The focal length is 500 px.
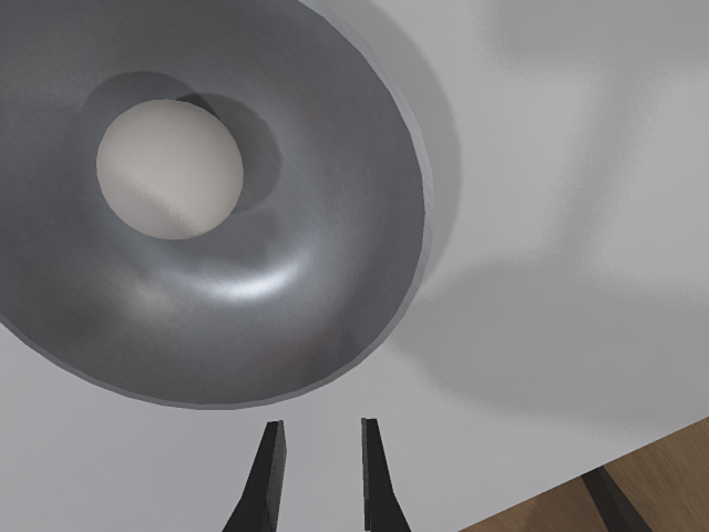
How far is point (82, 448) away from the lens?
0.251 meters

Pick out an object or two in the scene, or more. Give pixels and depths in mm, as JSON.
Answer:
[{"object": "bowl", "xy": [287, 235], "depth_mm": 193}, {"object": "ball", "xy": [170, 170], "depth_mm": 136}]

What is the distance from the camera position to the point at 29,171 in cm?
16.5

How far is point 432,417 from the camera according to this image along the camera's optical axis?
24.9cm

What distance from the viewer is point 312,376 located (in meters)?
0.185

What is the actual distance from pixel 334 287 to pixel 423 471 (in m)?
0.135

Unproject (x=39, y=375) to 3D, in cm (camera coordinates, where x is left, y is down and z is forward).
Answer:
(14.3, 5.0, 22.7)

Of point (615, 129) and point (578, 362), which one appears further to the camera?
point (578, 362)

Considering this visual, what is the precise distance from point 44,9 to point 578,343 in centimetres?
23.2

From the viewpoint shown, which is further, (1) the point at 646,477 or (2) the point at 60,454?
(1) the point at 646,477

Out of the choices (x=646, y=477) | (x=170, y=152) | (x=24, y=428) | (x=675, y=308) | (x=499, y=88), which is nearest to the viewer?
(x=170, y=152)

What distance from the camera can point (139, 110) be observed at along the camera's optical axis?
14.1 centimetres

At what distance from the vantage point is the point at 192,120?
0.466ft

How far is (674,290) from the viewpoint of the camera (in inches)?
8.52

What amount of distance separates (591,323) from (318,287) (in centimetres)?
12.4

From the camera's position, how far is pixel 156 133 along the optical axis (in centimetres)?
13.6

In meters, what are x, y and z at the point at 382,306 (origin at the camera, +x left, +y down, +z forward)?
(-0.010, 0.014, 0.176)

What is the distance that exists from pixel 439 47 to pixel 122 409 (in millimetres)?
211
